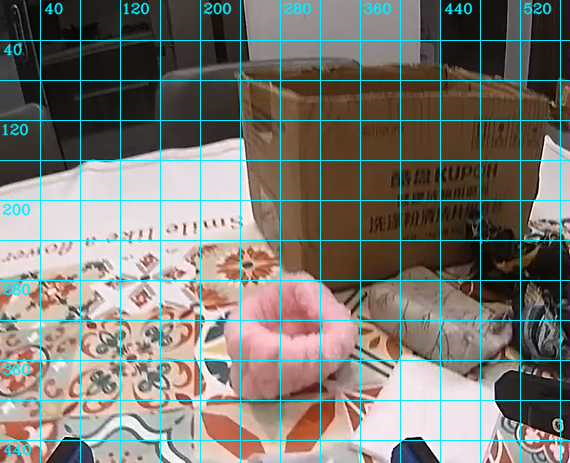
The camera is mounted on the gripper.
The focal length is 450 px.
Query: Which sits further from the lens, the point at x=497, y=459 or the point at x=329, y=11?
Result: The point at x=329, y=11
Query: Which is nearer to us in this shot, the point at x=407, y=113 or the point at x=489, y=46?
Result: The point at x=407, y=113
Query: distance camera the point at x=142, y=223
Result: 46.5 centimetres
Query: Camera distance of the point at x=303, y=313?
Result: 27.0 centimetres
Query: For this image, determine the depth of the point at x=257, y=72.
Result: 38.5 centimetres
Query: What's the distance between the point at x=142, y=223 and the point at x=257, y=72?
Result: 20.3 centimetres
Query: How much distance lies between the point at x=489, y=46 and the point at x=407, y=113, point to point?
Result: 305.3 centimetres
